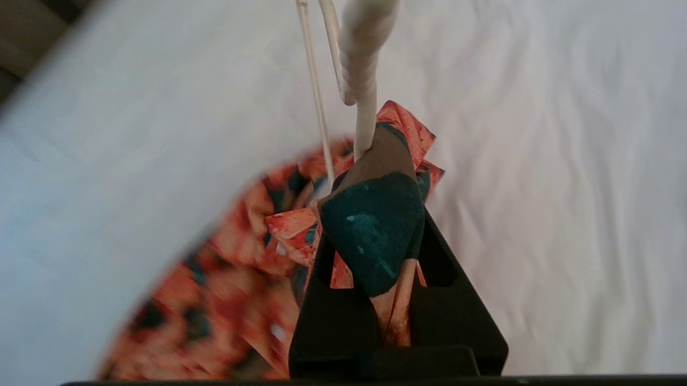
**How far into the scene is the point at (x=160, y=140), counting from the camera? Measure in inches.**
~18.9in.

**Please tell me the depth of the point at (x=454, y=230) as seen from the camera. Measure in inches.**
~15.6in.

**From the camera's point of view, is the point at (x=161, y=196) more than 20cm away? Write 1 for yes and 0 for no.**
1

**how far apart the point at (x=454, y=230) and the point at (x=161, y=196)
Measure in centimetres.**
~37.4cm.

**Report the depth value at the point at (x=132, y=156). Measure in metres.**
~0.476m.

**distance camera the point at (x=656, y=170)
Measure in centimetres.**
~39.3cm.

